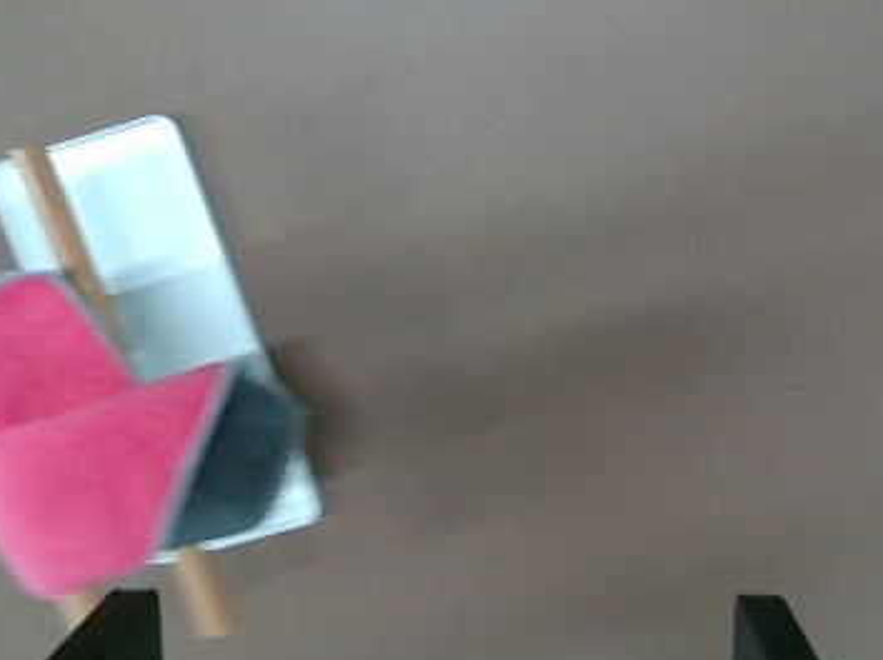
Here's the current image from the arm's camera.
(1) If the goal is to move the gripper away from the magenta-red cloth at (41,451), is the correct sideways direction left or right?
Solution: Right.
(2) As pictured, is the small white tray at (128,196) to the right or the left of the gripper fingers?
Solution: Left.
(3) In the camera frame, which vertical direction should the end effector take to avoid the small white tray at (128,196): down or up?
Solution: Down.
